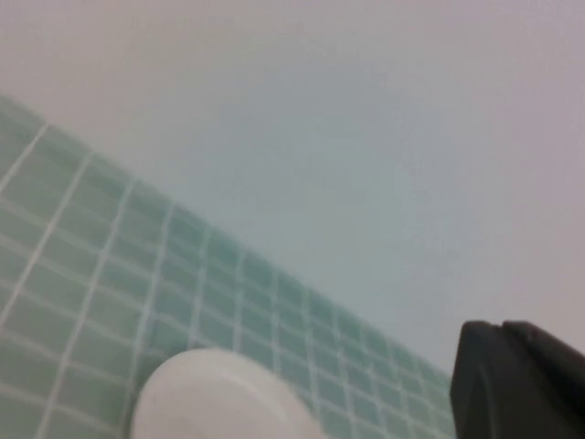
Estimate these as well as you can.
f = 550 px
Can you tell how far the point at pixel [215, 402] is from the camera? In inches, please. Roughly 16.4 inches from the viewpoint.
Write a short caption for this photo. White rounded object by a grid-patterned surface
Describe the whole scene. A smooth white rounded object sits at the bottom of the view, in front of a grey-green surface marked with a grid of pale lines. A plain, pale area fills the upper part of the view, and a dark shape, likely part of the gripper, shows at the lower right. The picture is soft and blurry.
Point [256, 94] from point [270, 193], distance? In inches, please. The distance is about 4.3 inches.
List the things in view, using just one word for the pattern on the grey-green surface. Grid
